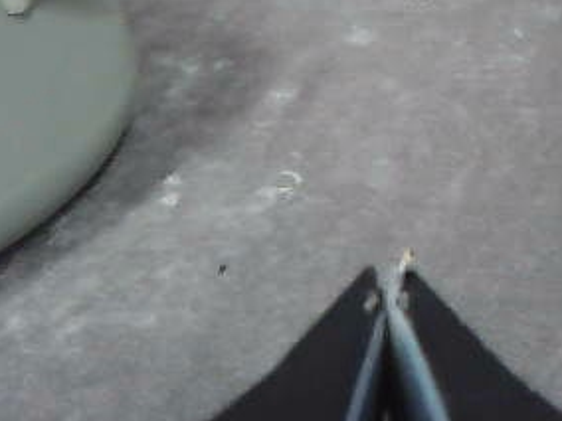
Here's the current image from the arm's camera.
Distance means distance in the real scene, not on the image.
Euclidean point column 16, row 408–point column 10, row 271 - 0.073m
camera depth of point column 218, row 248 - 0.351m
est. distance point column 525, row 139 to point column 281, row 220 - 0.108m
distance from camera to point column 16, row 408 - 0.306m
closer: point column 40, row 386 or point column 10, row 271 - point column 40, row 386
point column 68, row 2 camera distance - 0.340m
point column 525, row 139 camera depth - 0.366m
